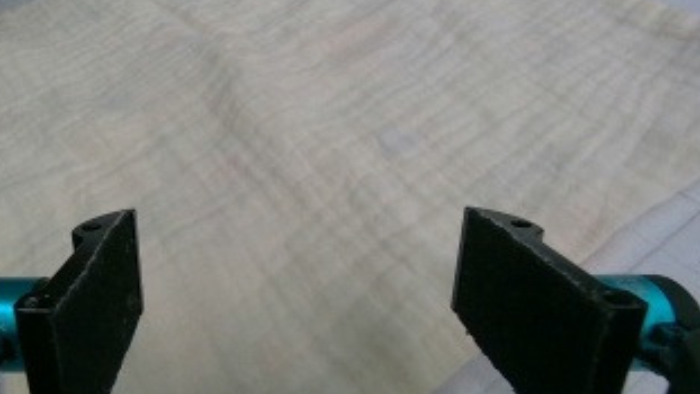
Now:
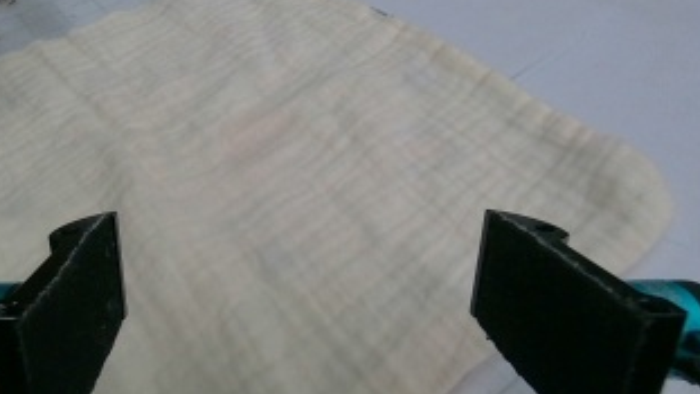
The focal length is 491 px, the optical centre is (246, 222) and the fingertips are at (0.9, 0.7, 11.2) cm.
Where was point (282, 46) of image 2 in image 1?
out of view
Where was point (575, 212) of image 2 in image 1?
out of view
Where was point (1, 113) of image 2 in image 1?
[86, 24]
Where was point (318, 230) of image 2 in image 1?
[434, 117]
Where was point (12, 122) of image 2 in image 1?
[99, 31]
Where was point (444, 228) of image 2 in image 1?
[565, 112]
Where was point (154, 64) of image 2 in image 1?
out of view
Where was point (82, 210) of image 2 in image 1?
[185, 103]
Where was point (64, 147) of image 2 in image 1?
[157, 50]
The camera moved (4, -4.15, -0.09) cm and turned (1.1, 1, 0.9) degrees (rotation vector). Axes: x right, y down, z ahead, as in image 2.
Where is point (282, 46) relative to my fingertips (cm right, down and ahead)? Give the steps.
Same point in image 1: out of view, so can't triangulate
Estimated depth ≈ 27.0 cm
Right of the camera = (x − centre x) × depth ÷ focal length = (282 − 246) × 27.0 ÷ 491 = 2.0 cm
Down from the camera = (y − centre y) × depth ÷ focal length = (46 − 222) × 27.0 ÷ 491 = -9.7 cm
Offset = (right, down, depth) − fingertips = (2.0, -9.7, 27.0) − (0.9, 0.7, 11.2) = (1.1, -10.4, 15.8) cm
Would closing now pinch that exact spot? no
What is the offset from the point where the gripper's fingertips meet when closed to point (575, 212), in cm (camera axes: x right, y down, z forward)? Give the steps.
Same point in image 1: out of view, so can't triangulate
Estimated depth ≈ 18.0 cm
Right of the camera ≈ 12.2 cm
Down from the camera ≈ -0.3 cm
Offset = (right, down, depth) − fingertips = (12.2, -0.3, 18.0) − (0.9, 0.7, 11.2) = (11.3, -1.0, 6.8) cm
Would closing now pinch that exact spot? no
